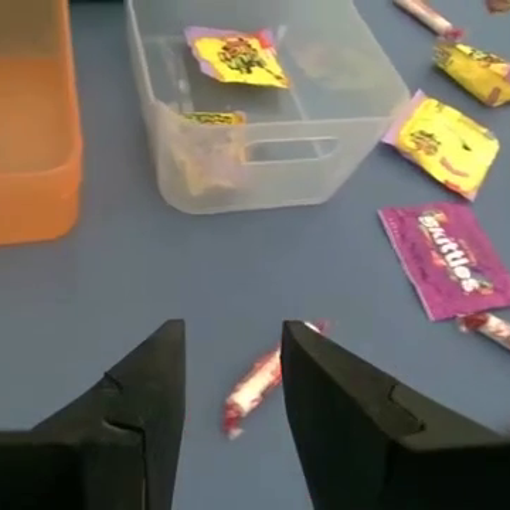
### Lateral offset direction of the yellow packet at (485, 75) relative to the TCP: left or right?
Right

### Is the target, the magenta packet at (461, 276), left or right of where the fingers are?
Right

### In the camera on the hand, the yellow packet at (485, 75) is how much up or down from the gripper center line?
Up 6.4 centimetres

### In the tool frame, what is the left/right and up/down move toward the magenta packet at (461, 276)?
Right 15.8 centimetres / down 5.7 centimetres

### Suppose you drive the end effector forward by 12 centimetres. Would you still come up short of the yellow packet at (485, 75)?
Yep

